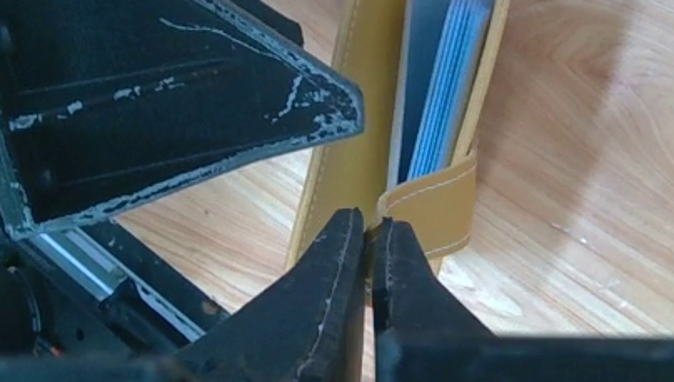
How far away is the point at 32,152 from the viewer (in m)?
0.150

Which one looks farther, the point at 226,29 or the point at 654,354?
the point at 226,29

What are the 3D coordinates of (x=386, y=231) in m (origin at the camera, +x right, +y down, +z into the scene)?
(0.009, 0.007, 0.134)

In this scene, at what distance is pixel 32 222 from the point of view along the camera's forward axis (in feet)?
0.485

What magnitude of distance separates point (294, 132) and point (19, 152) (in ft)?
0.193

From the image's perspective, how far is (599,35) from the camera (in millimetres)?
226

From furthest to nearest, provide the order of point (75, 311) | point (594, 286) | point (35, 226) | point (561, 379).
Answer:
point (75, 311), point (594, 286), point (35, 226), point (561, 379)

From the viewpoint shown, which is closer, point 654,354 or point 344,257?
point 654,354

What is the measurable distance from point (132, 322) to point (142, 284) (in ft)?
0.065

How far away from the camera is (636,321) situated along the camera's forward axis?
237mm

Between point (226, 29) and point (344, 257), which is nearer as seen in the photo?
point (344, 257)

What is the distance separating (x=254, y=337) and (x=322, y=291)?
1.8cm

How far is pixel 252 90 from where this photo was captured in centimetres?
16.5

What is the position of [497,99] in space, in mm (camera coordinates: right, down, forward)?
(58, -33, 249)

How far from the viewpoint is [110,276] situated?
1.236ft

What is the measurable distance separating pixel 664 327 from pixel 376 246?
0.151m

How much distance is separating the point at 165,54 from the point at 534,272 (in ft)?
0.516

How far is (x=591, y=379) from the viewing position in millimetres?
33

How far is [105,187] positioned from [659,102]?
0.167 m

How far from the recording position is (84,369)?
0.035m

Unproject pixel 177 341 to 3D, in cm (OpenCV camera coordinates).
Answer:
(-7.6, 7.2, 36.1)

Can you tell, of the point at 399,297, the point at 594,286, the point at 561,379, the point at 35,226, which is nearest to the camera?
the point at 561,379

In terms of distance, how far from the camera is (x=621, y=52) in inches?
8.79
